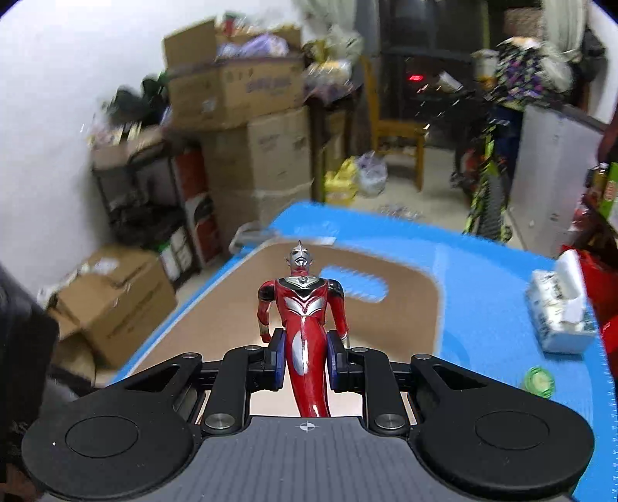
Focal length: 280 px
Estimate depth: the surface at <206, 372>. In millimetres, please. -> 86 mm
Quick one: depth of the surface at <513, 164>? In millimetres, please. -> 1485 mm
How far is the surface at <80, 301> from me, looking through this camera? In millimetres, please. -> 710 mm
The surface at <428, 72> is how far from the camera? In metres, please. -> 2.17 m
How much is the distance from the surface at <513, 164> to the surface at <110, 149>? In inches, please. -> 87 in
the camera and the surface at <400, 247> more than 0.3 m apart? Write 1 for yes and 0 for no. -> 1
